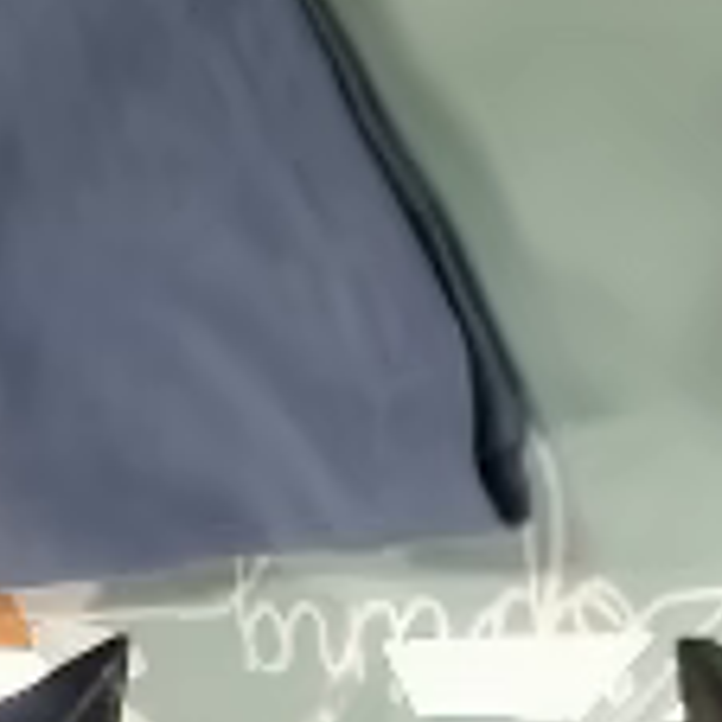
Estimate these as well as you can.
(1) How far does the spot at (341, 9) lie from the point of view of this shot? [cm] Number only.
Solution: 20.5
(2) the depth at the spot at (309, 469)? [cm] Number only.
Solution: 25.7
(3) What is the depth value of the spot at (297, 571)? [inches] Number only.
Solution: 10.9
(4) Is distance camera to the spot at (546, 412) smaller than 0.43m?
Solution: yes
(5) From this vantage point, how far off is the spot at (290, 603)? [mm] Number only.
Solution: 282
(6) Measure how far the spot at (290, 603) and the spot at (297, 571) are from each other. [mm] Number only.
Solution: 10
